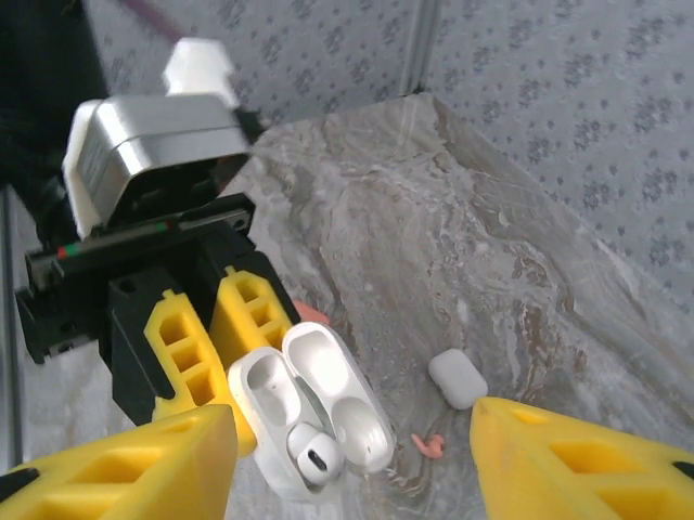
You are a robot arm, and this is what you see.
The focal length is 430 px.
Is your hand currently to the left of the closed white case at pixel column 458, row 379? Write 1 for yes and 0 for no. 1
Would the fingertips stop short of the orange-red earbud with the gripper advancing 100mm? Write 1 for yes and 0 for no. 1
If a person nudged the orange-red earbud into line with the gripper, toward which side of the image would they nudge it? Left.
